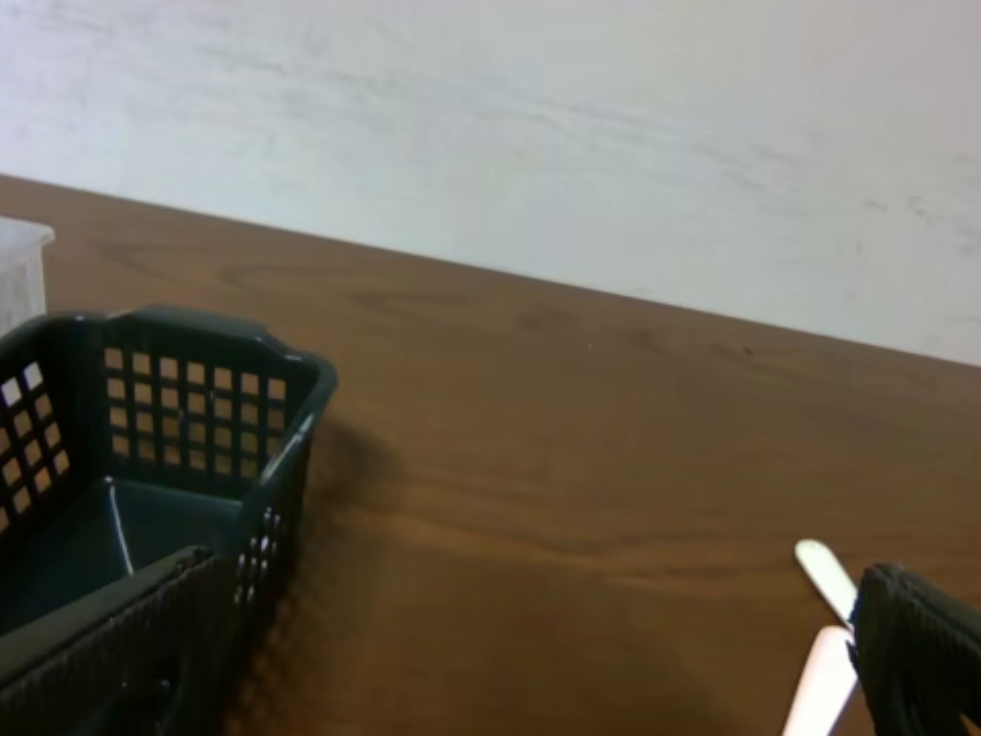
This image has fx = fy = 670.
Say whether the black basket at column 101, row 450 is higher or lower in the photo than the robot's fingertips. higher
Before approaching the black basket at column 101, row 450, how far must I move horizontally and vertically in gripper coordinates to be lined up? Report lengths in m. 0.202 metres left, then 0.091 metres down
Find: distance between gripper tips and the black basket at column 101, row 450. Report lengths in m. approximately 0.289 metres
